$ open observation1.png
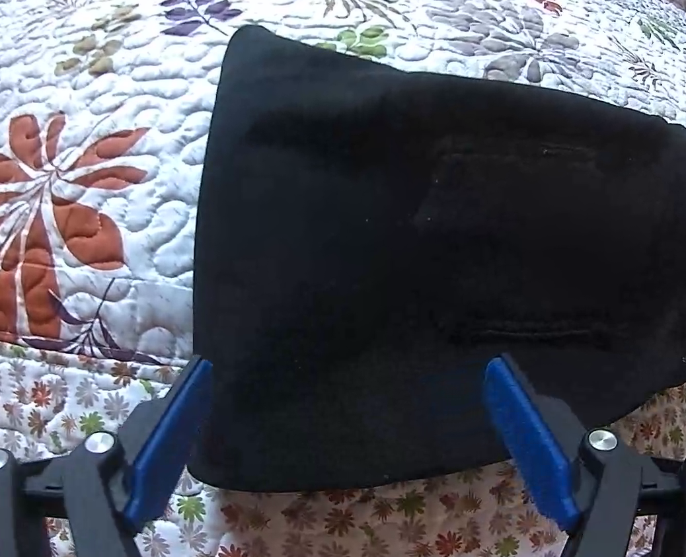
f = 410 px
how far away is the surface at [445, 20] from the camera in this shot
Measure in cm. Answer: 28.1 centimeters
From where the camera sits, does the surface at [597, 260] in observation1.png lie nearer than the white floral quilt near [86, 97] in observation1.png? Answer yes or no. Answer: yes
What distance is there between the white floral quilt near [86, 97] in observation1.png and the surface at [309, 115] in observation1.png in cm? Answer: 16.4 centimeters
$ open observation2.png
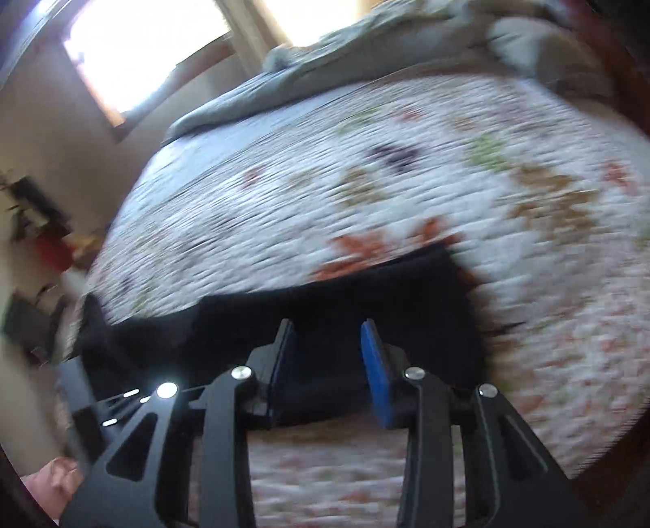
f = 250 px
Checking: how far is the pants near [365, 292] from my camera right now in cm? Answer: 20.5 centimeters
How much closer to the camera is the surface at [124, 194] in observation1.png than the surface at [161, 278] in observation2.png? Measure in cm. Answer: 18.5 centimeters
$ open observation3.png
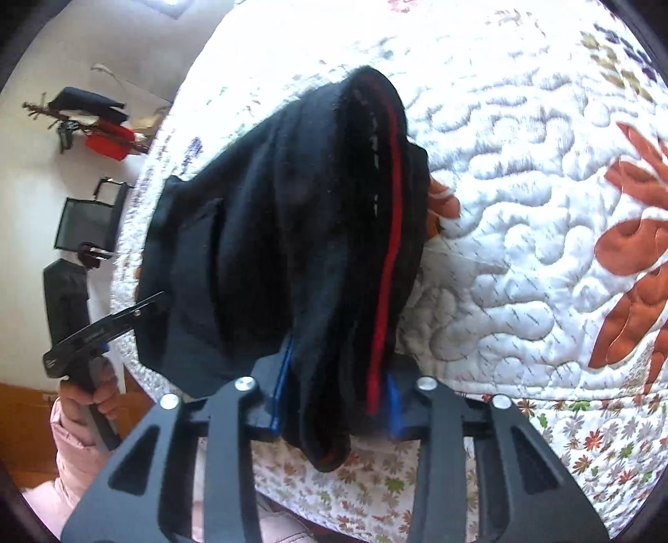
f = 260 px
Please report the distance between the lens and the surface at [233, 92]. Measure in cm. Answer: 32.3 centimeters
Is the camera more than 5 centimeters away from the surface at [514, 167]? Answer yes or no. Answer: yes
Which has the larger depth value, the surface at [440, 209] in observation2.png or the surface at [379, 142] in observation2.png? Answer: the surface at [379, 142] in observation2.png
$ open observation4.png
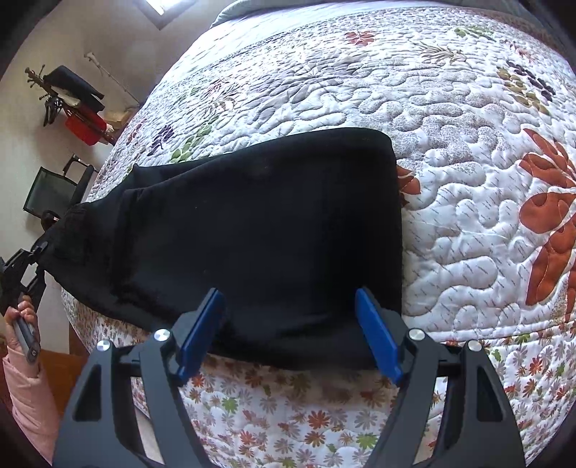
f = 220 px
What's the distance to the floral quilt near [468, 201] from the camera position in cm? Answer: 10.3 centimeters
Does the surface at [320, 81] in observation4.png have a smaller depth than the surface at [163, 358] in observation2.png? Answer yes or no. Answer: yes
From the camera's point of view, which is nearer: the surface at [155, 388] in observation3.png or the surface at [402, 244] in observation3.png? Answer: the surface at [402, 244] in observation3.png
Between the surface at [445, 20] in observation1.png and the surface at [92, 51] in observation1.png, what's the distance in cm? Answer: 28.4 centimeters
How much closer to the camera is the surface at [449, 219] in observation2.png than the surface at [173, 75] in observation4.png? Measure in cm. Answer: 40.9 centimeters
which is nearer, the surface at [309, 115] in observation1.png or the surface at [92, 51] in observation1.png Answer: the surface at [309, 115] in observation1.png
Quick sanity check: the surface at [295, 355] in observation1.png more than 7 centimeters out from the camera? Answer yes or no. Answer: yes
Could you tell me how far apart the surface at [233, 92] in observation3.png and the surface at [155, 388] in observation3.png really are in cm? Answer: 49.5 centimeters
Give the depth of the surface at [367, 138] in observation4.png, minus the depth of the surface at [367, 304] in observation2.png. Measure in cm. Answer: -8.0 centimeters
